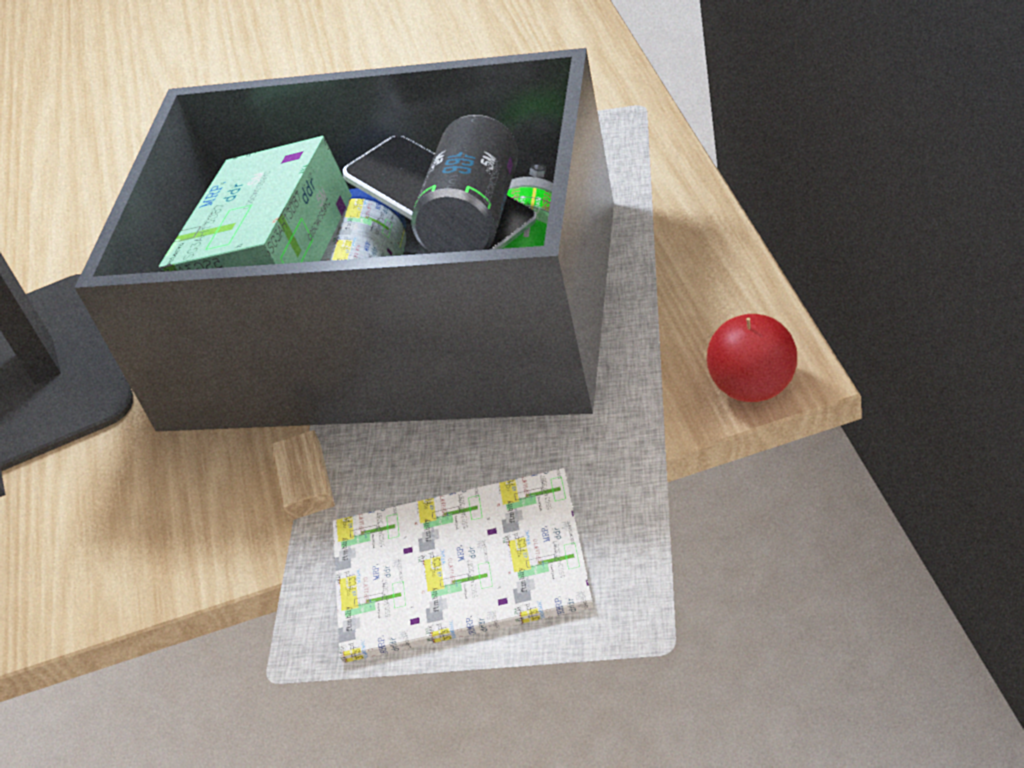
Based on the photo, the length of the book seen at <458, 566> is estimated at 18.2 cm.
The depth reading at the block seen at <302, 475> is 110.4 cm.
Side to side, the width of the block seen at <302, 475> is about 3.8 cm.
